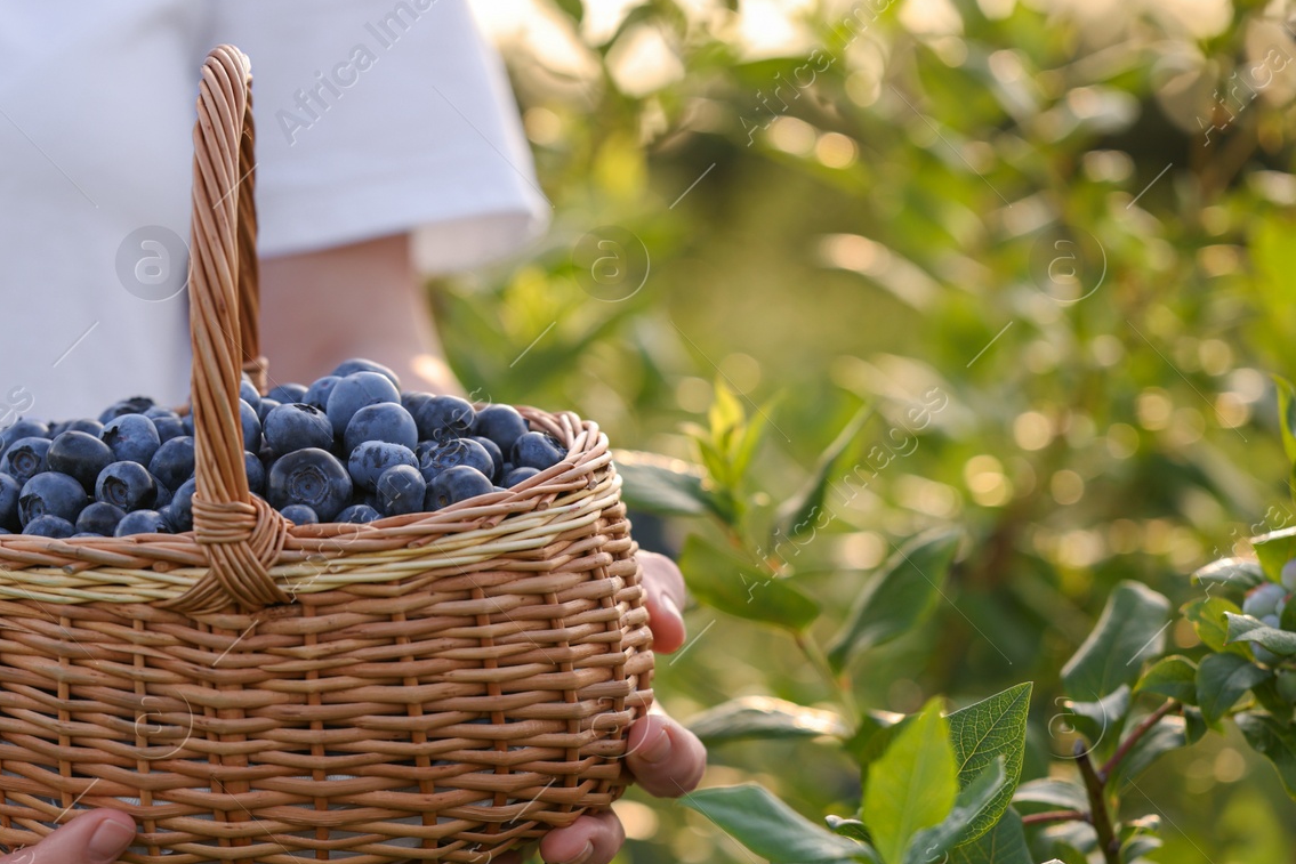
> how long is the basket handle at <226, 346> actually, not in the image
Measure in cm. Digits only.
14.9
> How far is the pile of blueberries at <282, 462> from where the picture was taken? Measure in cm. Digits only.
52.4
